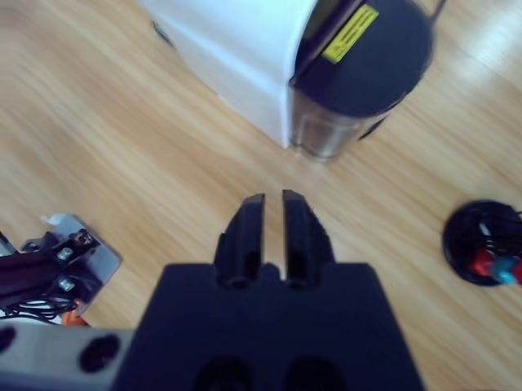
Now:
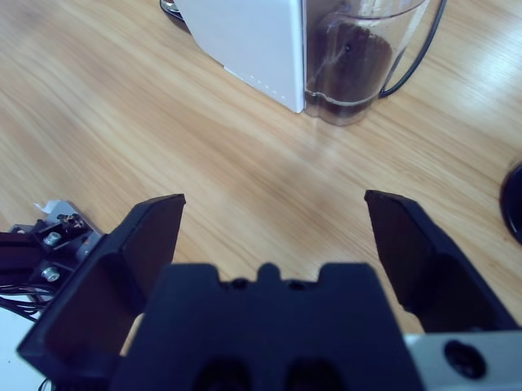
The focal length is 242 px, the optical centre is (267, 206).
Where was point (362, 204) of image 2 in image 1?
[332, 230]
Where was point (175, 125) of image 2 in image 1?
[172, 148]
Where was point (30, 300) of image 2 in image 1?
[50, 306]
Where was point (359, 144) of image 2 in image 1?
[334, 179]
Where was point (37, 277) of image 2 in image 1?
[55, 288]
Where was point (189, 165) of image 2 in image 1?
[185, 188]
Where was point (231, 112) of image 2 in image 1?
[223, 141]
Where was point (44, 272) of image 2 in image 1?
[61, 283]
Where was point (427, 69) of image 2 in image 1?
[399, 116]
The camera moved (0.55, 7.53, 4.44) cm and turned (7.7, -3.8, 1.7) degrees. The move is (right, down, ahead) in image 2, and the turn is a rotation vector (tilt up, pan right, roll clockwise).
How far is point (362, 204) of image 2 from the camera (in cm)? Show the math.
Match in image 1: (332, 230)
Lens distortion: small
With the camera's turn undone = (332, 230) rotated by (-7.7, 3.8, -1.7) degrees = (352, 262)
Disparity in y = 262 - 204 = 58 px
Pixels from centre = 262 - 206 = 56 px
Depth = (focal length * move down - pixels from centre * move ahead) / disparity = (242 * 7.53 - 56 * 4.44) / 58 = (1822.26 - 248.64) / 58 = 1573.62 / 58 = 27.1 cm
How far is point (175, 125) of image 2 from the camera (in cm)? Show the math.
Match in image 1: (172, 148)
Lens distortion: small
With the camera's turn undone = (172, 148) rotated by (-7.7, 3.8, -1.7) degrees = (191, 185)
Disparity in y = 185 - 125 = 60 px
Pixels from centre = 185 - 206 = -21 px
Depth = (focal length * move down - pixels from centre * move ahead) / disparity = (242 * 7.53 - (-21) * 4.44) / 60 = (1822.26 - (-93.24)) / 60 = 1915.5 / 60 = 31.9 cm
